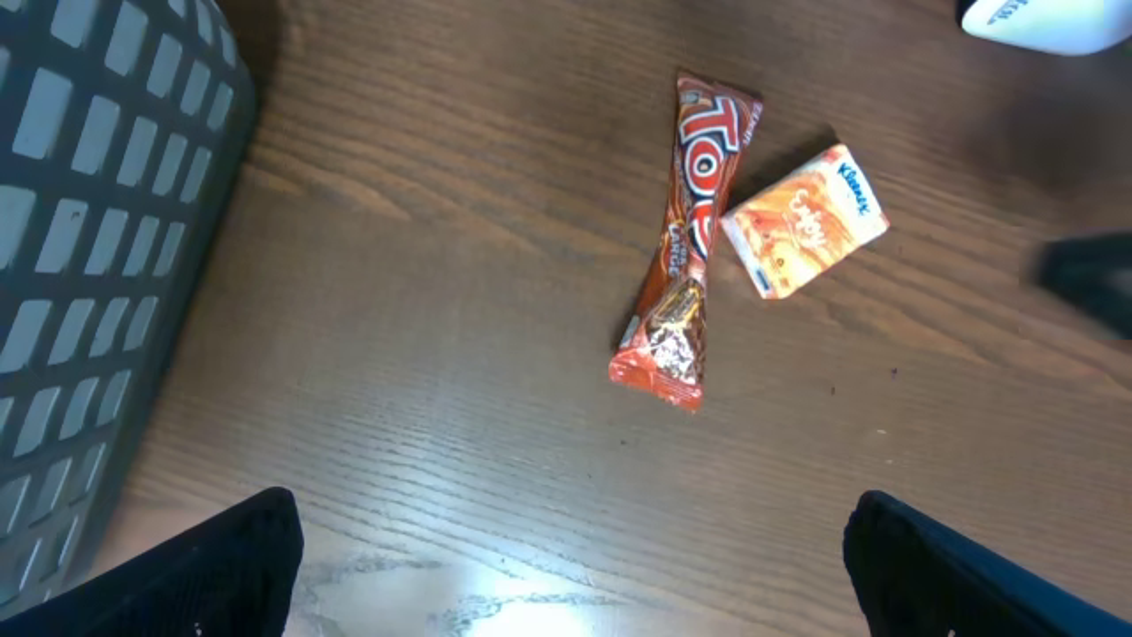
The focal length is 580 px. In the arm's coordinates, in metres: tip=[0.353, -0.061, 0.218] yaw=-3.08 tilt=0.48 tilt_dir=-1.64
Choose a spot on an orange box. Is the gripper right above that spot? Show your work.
Orange box: at (796, 229)
Spot straight below the gripper: (539, 386)
Gap right in the image ≈ 0.133 m
Gap up in the image ≈ 0.086 m
Image right, in the arm's axes = (cos(yaw), sin(yaw)) = (cos(-3.08), sin(-3.08)) = (-0.998, -0.062)
Image up, in the arm's axes = (-sin(yaw), cos(yaw)) = (0.062, -0.998)
Move = gap right · image right + gap up · image up = 0.133 · (-0.998, -0.062) + 0.086 · (0.062, -0.998) = (-0.127, -0.094) m
Goal = tip + move = (0.353, -0.061) + (-0.127, -0.094) = (0.226, -0.155) m
Length of the move = √((-0.127)² + (-0.094)²) = 0.158 m
Lined up (within 0.02 m)? 0.158 ≥ 0.02, so no
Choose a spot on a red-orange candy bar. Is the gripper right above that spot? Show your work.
Red-orange candy bar: at (658, 360)
Spot straight below the gripper: (539, 386)
Gap right in the image ≈ 0.062 m
Gap up in the image ≈ 0.017 m
Image right, in the arm's axes = (cos(yaw), sin(yaw)) = (cos(-3.08), sin(-3.08)) = (-0.998, -0.062)
Image up, in the arm's axes = (-sin(yaw), cos(yaw)) = (0.062, -0.998)
Move = gap right · image right + gap up · image up = 0.062 · (-0.998, -0.062) + 0.017 · (0.062, -0.998) = (-0.061, -0.021) m
Goal = tip + move = (0.353, -0.061) + (-0.061, -0.021) = (0.292, -0.082) m
Length of the move = √((-0.061)² + (-0.021)²) = 0.065 m
Lined up (within 0.02 m)? 0.065 ≥ 0.02, so no
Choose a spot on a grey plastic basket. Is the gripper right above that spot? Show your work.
Grey plastic basket: at (128, 98)
Spot straight below the gripper: (539, 386)
Gap right in the image ≈ -0.150 m
Gap up in the image ≈ 0.112 m
Image right, in the arm's axes = (cos(yaw), sin(yaw)) = (cos(-3.08), sin(-3.08)) = (-0.998, -0.062)
Image up, in the arm's axes = (-sin(yaw), cos(yaw)) = (0.062, -0.998)
Move = gap right · image right + gap up · image up = -0.150 · (-0.998, -0.062) + 0.112 · (0.062, -0.998) = (0.157, -0.102) m
Goal = tip + move = (0.353, -0.061) + (0.157, -0.102) = (0.510, -0.163) m
Length of the move = √(0.157² + (-0.102)²) = 0.187 m
Lined up (within 0.02 m)? 0.187 ≥ 0.02, so no
